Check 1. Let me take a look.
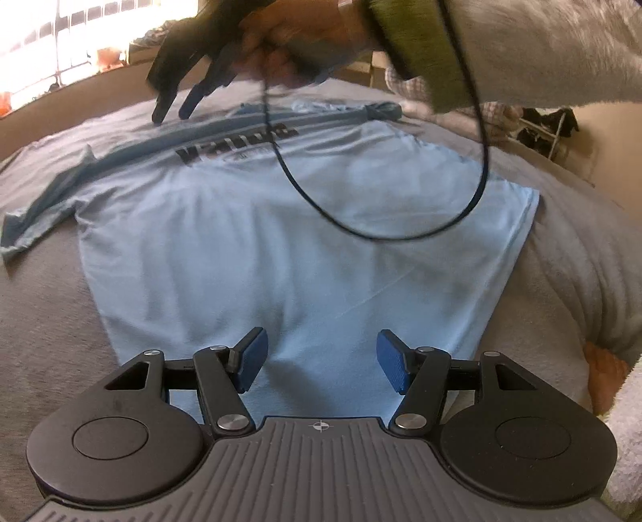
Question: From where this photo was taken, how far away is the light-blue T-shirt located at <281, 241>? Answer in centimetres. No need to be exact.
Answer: Approximately 24 centimeters.

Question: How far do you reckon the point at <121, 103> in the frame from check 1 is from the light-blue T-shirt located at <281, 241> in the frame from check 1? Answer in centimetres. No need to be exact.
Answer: Approximately 152 centimeters.

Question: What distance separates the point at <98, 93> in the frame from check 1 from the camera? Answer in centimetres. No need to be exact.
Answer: Approximately 99 centimeters.

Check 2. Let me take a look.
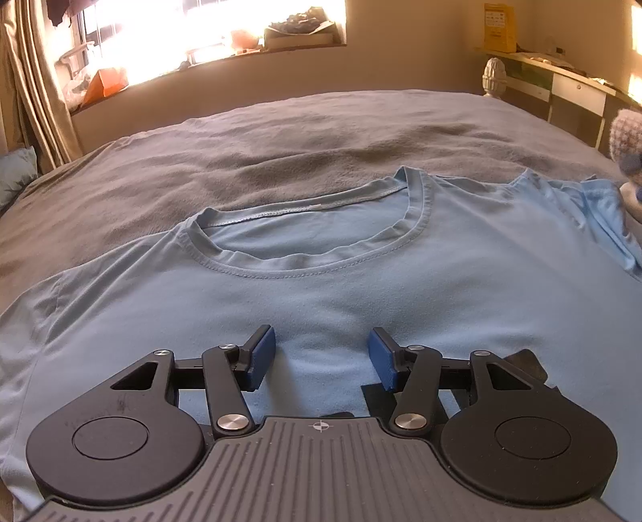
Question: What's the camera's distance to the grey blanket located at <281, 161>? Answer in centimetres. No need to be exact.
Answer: Approximately 33 centimeters.

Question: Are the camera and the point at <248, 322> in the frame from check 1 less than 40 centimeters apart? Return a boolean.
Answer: True

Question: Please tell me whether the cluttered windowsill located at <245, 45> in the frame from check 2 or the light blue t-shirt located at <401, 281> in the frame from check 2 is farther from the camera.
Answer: The cluttered windowsill.

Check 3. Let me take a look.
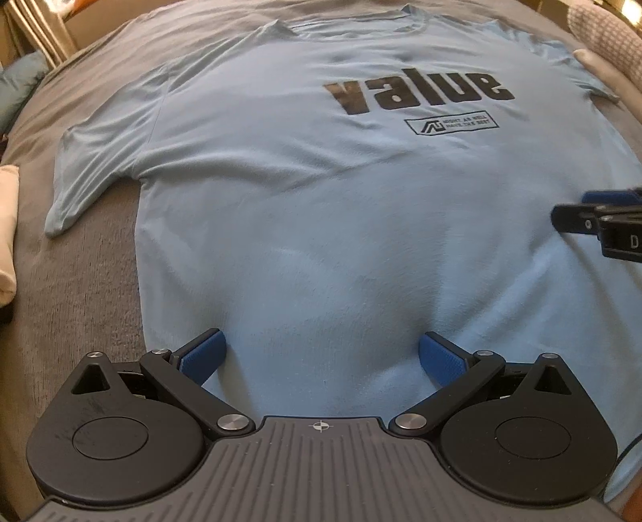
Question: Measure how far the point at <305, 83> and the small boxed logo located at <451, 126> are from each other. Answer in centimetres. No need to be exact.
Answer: Approximately 13 centimeters.

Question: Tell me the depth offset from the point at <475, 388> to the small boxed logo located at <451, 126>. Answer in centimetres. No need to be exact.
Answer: Approximately 12 centimeters.

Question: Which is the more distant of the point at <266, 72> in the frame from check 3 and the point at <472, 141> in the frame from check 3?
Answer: The point at <266, 72> in the frame from check 3.

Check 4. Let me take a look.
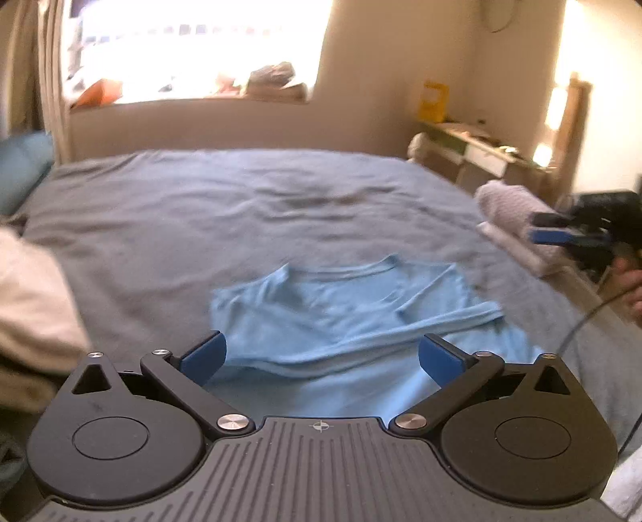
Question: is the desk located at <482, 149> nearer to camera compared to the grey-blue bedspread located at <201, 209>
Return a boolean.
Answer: False

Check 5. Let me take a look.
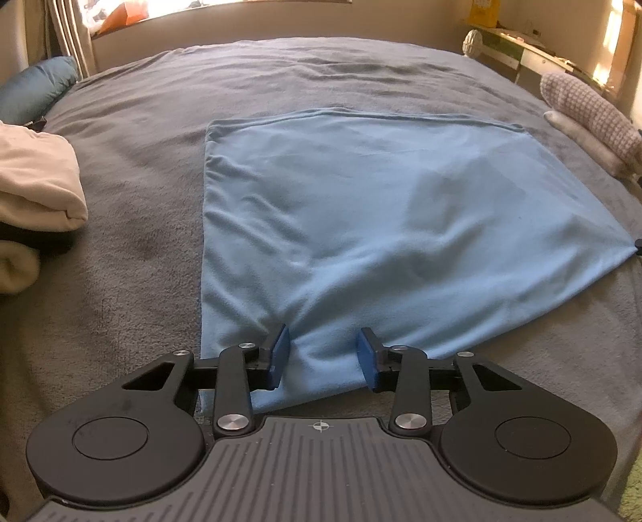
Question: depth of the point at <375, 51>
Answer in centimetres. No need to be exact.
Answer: Approximately 66 centimeters.

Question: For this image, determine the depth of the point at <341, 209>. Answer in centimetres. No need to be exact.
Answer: Approximately 22 centimeters.

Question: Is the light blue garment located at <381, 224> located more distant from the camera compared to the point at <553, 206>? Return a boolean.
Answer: False

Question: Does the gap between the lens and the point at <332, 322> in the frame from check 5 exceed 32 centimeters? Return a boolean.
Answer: False

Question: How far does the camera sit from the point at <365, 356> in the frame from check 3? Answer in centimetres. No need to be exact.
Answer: Approximately 14 centimeters.

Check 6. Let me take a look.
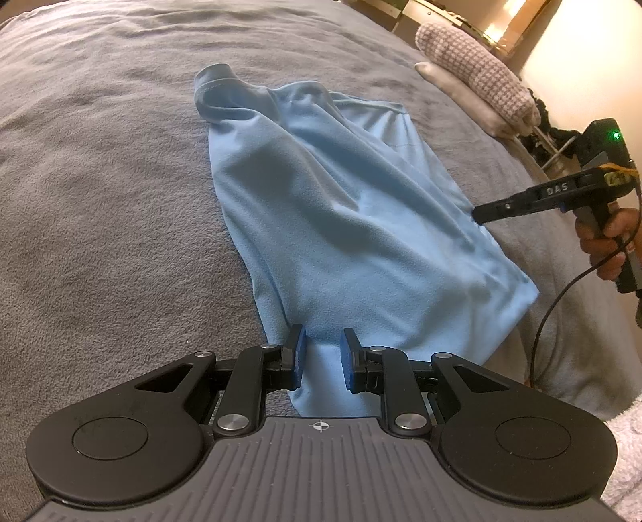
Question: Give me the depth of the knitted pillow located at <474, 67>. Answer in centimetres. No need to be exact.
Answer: Approximately 43 centimeters.

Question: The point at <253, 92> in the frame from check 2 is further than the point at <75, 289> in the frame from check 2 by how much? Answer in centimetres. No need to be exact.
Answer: Approximately 98 centimeters.

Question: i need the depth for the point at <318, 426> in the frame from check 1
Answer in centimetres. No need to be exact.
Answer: Approximately 6 centimeters.

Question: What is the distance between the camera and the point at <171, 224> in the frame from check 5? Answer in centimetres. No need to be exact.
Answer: Approximately 21 centimeters.

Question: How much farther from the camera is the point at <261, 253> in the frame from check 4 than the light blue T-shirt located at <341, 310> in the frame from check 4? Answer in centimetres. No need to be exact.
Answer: Approximately 8 centimeters.

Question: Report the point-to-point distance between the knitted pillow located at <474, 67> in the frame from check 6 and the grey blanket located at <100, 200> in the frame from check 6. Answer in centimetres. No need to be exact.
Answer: Approximately 61 centimeters.

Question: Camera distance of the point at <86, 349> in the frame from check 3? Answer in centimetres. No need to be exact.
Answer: Approximately 14 centimeters.

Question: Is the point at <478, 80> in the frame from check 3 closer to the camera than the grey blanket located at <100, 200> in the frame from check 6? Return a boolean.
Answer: False

